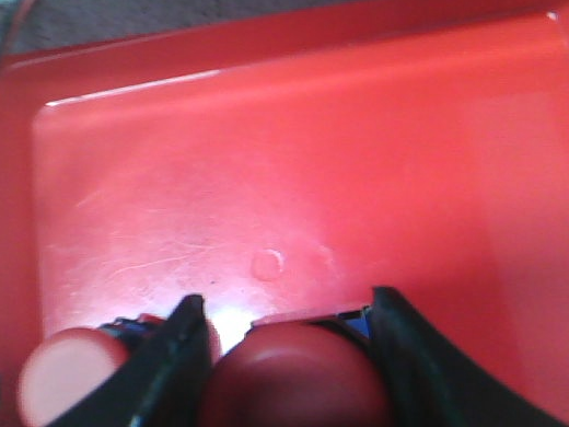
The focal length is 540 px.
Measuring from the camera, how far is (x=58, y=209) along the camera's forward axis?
0.908ft

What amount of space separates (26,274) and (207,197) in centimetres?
9.3

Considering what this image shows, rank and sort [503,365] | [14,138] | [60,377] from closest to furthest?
[60,377] → [503,365] → [14,138]

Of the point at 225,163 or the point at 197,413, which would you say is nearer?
the point at 197,413

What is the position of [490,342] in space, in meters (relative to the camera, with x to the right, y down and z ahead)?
(0.094, 0.059, 0.251)

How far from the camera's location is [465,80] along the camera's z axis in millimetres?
275

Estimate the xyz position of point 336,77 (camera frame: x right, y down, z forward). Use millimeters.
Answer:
(27, -72, 280)

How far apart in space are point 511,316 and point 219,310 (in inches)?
5.37

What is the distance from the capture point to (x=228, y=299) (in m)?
0.26

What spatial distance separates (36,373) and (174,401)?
126 mm

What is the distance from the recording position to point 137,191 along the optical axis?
27.6cm

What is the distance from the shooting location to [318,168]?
27.2 cm

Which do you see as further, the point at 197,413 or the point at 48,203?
the point at 48,203

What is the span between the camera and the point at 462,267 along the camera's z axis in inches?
10.18

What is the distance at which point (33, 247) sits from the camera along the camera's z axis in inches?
10.64

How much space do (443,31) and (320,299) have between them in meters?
0.15

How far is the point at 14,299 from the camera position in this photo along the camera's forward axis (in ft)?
0.83

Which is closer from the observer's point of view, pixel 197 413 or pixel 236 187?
pixel 197 413

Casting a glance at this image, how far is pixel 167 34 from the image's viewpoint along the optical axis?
0.822ft

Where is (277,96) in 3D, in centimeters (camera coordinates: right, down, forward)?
(-0.4, -6.1, 28.1)

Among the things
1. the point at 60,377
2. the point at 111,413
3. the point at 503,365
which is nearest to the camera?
the point at 111,413

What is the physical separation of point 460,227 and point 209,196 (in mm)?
125

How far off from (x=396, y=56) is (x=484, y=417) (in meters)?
0.24
